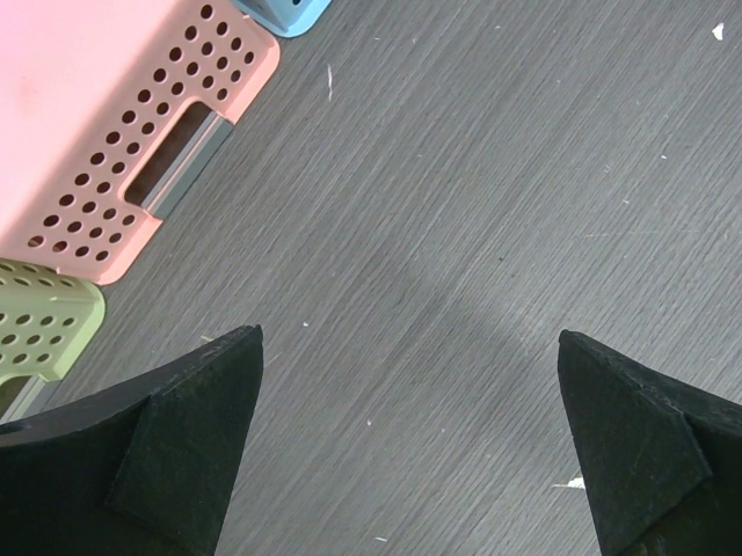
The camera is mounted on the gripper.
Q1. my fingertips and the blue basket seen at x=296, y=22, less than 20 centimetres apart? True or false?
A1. false

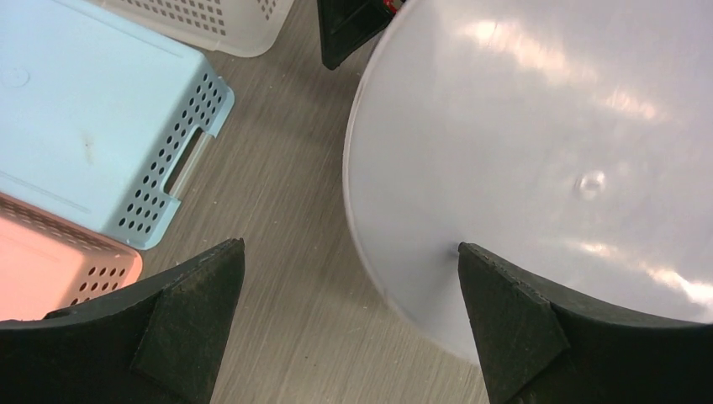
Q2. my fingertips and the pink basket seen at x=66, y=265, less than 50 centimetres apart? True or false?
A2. true

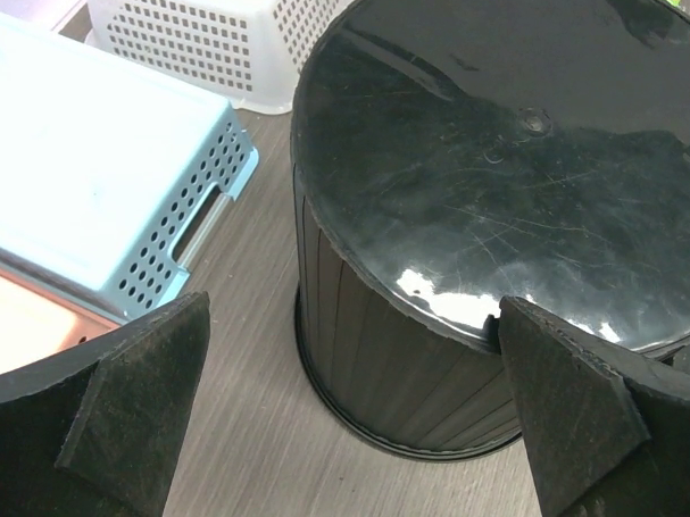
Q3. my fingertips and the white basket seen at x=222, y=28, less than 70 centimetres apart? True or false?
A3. true

